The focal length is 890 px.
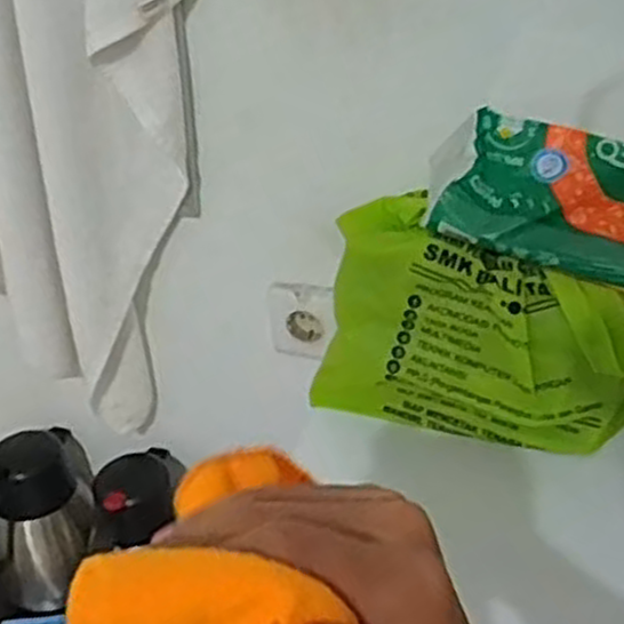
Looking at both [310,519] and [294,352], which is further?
[294,352]

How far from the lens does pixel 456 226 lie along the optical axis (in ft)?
2.147

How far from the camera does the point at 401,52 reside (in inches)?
28.89

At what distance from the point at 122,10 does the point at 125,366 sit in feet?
1.319

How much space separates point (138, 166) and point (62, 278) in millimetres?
148

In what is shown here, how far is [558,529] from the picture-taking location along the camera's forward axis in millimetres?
727

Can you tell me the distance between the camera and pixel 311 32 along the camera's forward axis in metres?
0.744

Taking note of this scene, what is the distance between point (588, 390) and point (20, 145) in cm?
54.8

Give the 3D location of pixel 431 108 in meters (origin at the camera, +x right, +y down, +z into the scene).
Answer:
(0.103, -0.174, 0.752)

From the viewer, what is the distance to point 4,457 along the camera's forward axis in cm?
104.7

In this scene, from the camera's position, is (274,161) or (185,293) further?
(185,293)

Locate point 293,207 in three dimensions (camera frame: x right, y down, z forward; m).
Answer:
(-0.017, -0.100, 0.847)

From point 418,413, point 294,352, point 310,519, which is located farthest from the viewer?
point 294,352

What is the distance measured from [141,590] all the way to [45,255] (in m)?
0.703

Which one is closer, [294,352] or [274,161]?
[274,161]

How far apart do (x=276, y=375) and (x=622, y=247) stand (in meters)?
0.415

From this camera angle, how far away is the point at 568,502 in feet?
2.390

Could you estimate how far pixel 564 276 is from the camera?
0.667 m

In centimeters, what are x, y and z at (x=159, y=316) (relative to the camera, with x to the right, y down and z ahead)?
(-16.3, 0.4, 97.0)

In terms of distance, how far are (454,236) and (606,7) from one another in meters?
0.197

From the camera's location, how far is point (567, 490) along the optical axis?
2.390 ft

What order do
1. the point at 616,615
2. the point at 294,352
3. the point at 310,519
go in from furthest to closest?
the point at 294,352 > the point at 616,615 > the point at 310,519

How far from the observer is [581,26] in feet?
2.169
